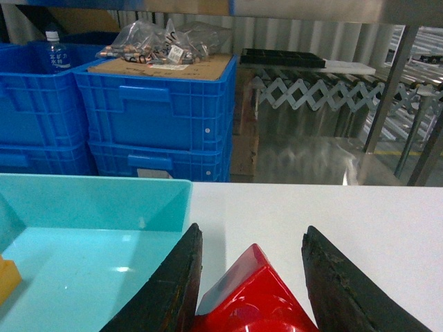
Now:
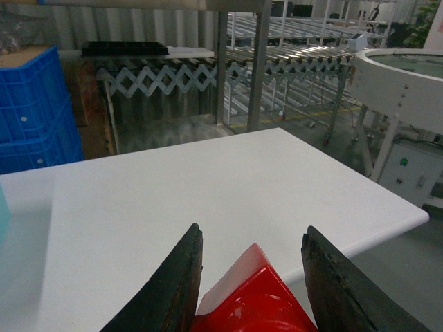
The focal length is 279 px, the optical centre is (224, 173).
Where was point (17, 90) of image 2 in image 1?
[211, 102]
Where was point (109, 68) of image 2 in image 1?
[261, 77]
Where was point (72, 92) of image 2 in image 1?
[235, 101]
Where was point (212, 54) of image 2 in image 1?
[373, 72]
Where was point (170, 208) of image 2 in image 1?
hidden
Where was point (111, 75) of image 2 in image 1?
[264, 84]
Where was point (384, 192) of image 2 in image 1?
out of view
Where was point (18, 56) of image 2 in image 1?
[208, 65]
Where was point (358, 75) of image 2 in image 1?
out of view
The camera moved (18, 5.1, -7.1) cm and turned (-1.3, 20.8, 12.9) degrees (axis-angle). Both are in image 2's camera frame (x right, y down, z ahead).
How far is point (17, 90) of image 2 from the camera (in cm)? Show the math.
Match in image 1: (211, 102)
Lens distortion: small
With the camera's turn undone = (211, 102) rotated by (1.3, -20.8, -12.9) degrees = (84, 105)
Parallax in x = 84 - 17 = 67 px
Pixels from centre = 84 - 224 = -140 px
Depth = (focal length * move right - pixels from centre * move ahead) / parallax = (279 * 18 - (-140) * (-7.1)) / 67 = (5022 - 994) / 67 = 4028 / 67 = 60.1 cm
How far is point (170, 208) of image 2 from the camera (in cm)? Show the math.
Match in image 1: hidden, so can't triangulate
Depth by eye ≈ 53.6 cm
